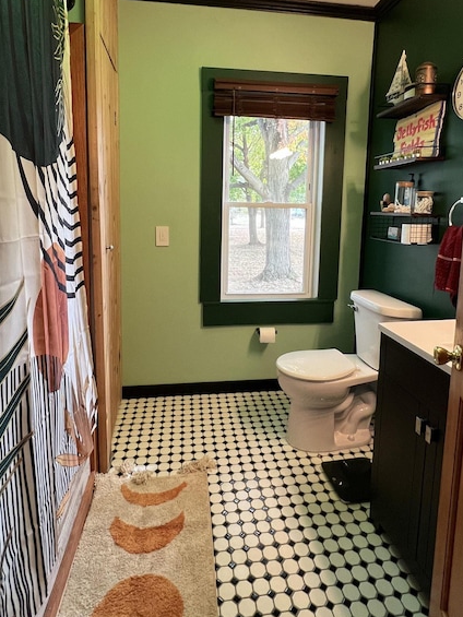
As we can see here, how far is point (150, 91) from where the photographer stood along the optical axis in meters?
2.05

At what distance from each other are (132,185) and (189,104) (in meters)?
0.61

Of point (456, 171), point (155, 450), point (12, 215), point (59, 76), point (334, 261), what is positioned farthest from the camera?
point (334, 261)

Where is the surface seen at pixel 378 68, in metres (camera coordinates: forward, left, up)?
(2.15, -0.94, 1.54)

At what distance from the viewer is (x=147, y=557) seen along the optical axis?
149 centimetres

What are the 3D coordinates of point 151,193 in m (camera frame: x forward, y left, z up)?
(2.23, 0.50, 0.74)

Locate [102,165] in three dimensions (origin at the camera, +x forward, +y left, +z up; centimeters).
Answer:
(157, 58, 65)

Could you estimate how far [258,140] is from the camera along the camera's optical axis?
91.2 inches

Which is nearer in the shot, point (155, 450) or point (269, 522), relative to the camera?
point (269, 522)

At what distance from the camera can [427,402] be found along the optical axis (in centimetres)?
124

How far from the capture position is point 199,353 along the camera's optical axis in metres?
2.56

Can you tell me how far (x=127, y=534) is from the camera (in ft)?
5.21

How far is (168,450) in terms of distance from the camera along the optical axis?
6.82 ft

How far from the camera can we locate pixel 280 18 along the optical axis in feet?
6.67

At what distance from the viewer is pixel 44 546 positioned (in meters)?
1.12

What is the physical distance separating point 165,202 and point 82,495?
1.57m

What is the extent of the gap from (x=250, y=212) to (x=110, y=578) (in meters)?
1.96

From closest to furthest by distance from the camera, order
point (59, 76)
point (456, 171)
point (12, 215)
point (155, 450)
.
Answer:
point (12, 215), point (59, 76), point (456, 171), point (155, 450)

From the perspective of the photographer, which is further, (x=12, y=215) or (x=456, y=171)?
(x=456, y=171)

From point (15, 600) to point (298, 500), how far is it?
116 centimetres

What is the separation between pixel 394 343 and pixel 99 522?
1.37 meters

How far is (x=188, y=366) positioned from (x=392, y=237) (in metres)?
1.52
